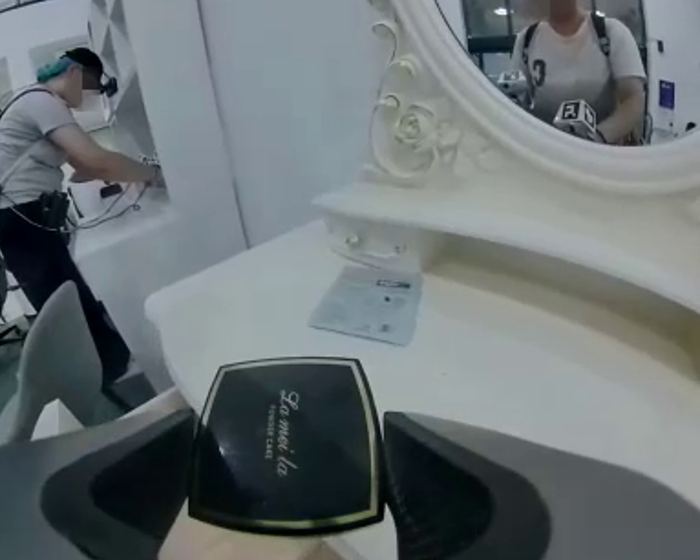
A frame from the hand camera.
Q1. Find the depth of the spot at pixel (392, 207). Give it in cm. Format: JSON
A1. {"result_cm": 37.9}

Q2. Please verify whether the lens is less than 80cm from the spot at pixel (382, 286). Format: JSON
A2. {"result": true}

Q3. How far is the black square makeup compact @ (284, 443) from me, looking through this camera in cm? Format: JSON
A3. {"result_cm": 9.5}

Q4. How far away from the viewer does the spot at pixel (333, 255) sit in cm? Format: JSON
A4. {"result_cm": 46.3}

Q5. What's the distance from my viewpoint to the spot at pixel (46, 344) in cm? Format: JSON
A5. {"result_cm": 28.9}

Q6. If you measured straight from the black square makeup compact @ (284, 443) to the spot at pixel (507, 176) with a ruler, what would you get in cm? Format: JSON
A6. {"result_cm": 40.3}

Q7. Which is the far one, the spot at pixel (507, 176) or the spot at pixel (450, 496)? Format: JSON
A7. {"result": "spot at pixel (507, 176)"}

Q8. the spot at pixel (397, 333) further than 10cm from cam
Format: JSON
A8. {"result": true}

